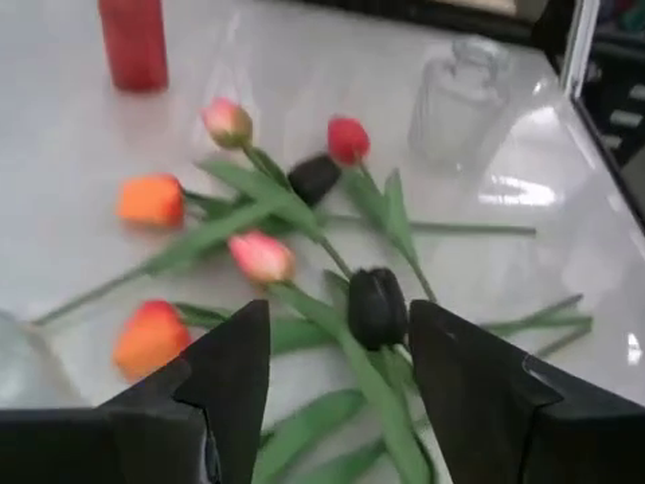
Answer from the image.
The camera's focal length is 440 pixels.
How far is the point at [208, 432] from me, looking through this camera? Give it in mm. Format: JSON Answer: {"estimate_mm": 59}
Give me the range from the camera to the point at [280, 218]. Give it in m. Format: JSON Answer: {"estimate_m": 0.309}
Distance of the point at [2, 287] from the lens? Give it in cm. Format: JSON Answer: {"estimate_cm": 24.8}
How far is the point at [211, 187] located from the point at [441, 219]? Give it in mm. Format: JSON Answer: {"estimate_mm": 186}
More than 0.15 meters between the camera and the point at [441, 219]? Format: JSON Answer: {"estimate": true}
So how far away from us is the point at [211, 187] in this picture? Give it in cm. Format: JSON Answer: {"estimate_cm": 33.4}
